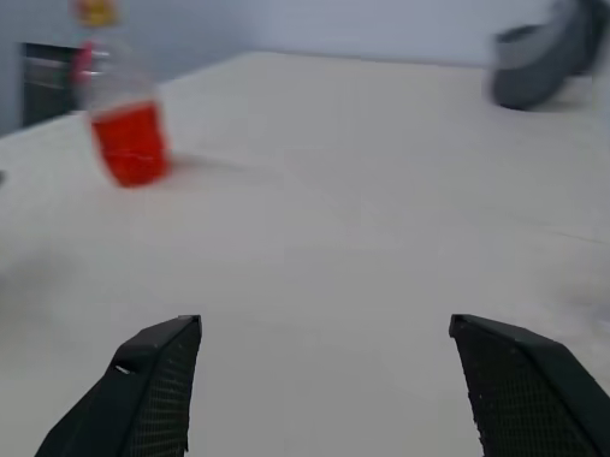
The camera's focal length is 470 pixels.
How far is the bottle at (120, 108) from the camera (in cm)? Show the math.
Real size ≈ 12.6 cm
Edge pixels: (106, 40), (137, 186)
Size in the image = sqrt((137 - 106)^2 + (186 - 40)^2) = 149 px
Distance from the camera = focal length * real size / size in the image = 470 * 12.6 / 149 = 39.7 cm
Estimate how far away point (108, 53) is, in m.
0.397
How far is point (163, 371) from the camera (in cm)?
7.6
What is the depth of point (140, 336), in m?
0.086
